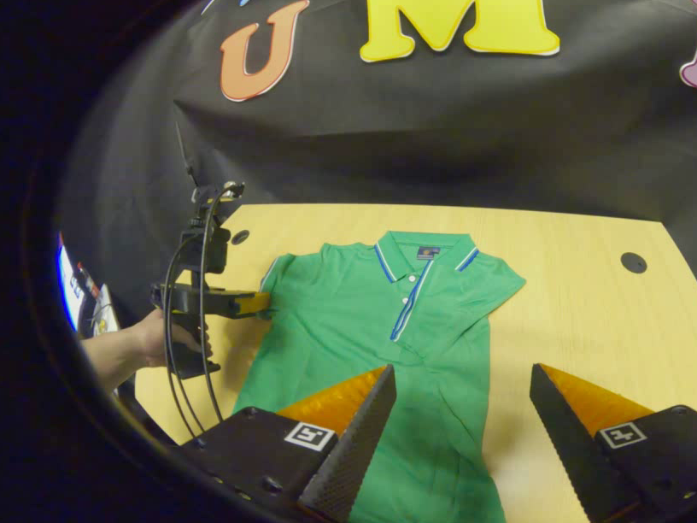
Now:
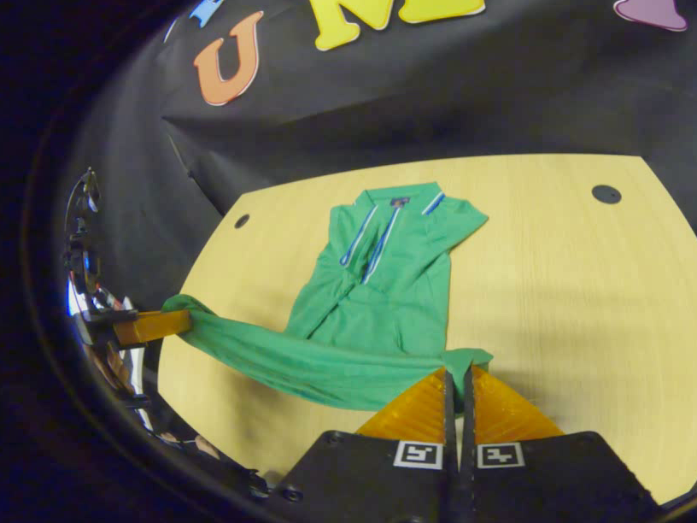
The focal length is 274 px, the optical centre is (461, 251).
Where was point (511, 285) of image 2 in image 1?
[551, 354]
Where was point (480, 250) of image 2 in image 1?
[519, 316]
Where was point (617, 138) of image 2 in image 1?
[641, 201]
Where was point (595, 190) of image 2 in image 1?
[624, 257]
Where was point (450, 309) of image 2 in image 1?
[491, 378]
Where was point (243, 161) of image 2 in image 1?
[248, 169]
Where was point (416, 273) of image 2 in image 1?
[454, 336]
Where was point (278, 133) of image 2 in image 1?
[293, 146]
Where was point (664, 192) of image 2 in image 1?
[682, 260]
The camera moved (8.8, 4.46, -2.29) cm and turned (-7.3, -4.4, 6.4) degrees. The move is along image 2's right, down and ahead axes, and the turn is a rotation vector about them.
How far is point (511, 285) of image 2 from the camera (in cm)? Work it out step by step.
Same point in image 1: (551, 354)
Lens distortion: too large to triangulate
Depth by eye ≈ 34.0 cm
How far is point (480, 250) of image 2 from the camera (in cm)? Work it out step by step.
Same point in image 1: (519, 316)
Lens distortion: too large to triangulate
Depth by eye ≈ 38.4 cm
